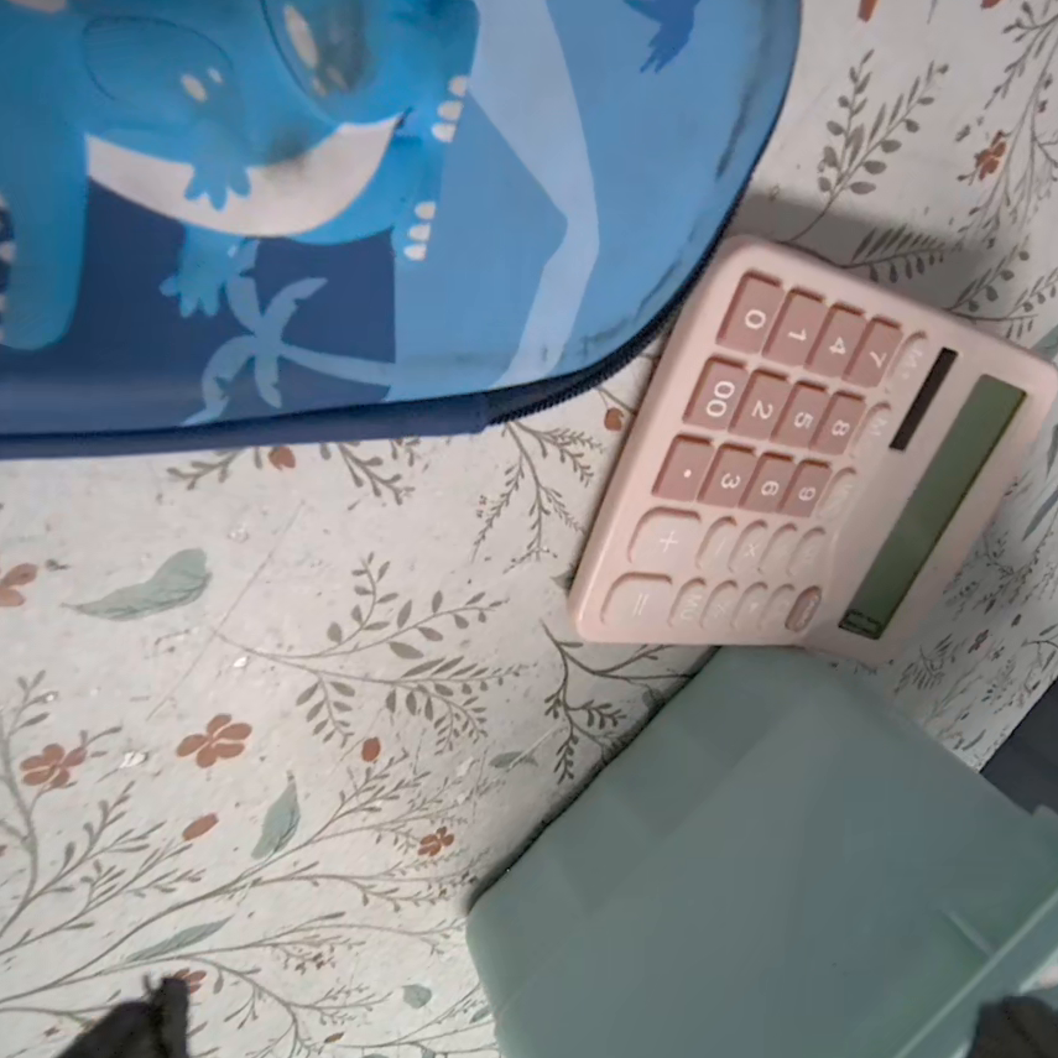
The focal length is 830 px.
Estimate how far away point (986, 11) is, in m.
0.227
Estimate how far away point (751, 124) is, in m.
0.156
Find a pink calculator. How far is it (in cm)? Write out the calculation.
Location: (827, 449)
Edge pixels: (744, 643), (894, 292)
Size in pixels = √((894 - 744)² + (643 - 292)²) = 382 px
Physical size ≈ 11.3 cm
Distance from the camera = focal length · physical size / size in pixels = 830 · 11.3 / 382 = 24.6 cm
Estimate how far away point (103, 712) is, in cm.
18.9
